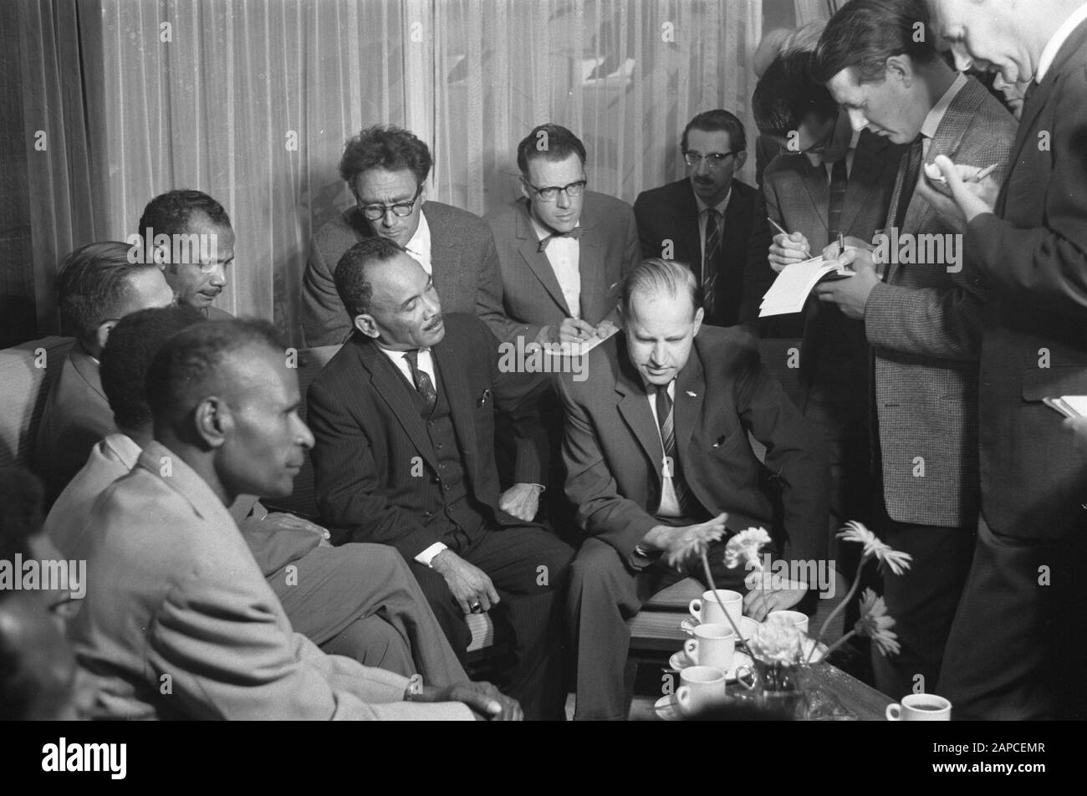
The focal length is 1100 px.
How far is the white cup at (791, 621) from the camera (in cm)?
211.9
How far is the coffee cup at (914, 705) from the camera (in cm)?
185.8
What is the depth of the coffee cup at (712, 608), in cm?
221.5
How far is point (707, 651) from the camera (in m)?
2.105
